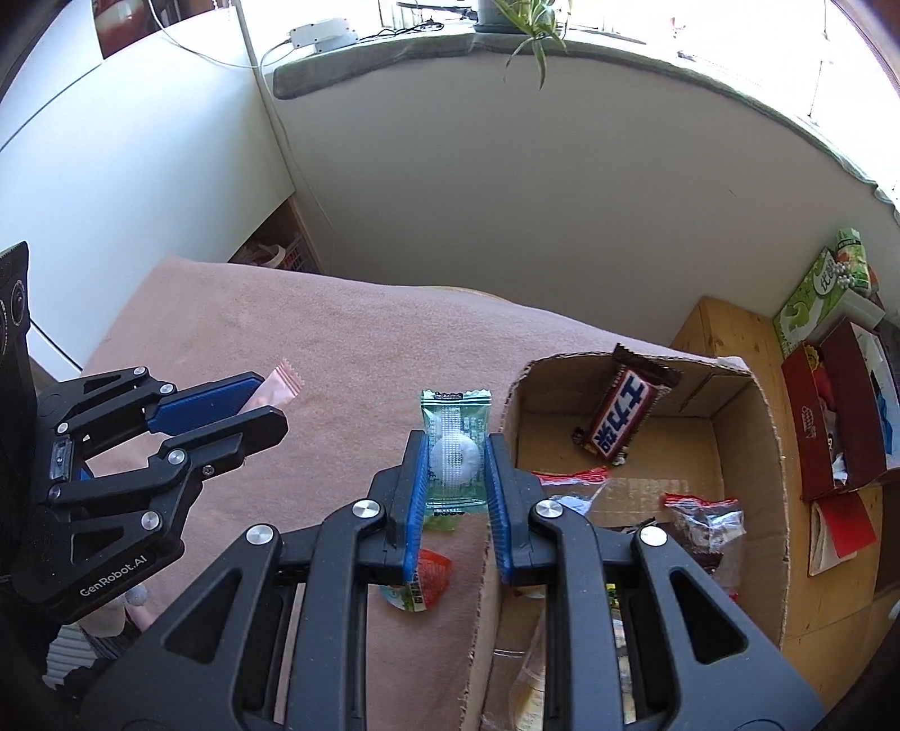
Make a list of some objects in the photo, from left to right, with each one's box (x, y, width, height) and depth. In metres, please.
- red snack packet: [380, 549, 72, 63], 0.165 m
- cardboard box: [462, 353, 326, 378], 0.196 m
- clear plastic snack packet: [533, 466, 76, 50], 0.164 m
- brown chocolate bar: [573, 344, 109, 120], 0.163 m
- clear plastic snack packet: [662, 494, 83, 107], 0.137 m

